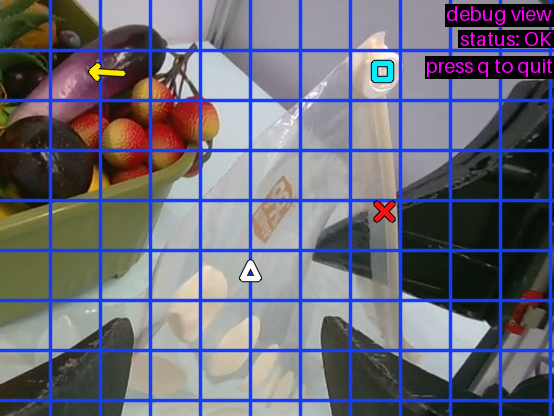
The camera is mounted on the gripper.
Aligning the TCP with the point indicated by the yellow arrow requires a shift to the left.
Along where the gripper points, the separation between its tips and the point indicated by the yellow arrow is 26.7 centimetres.
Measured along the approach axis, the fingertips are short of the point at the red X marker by 5.9 centimetres.
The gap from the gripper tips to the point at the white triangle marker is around 6.9 centimetres.
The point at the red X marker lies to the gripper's right.
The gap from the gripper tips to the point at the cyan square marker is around 9.7 centimetres.
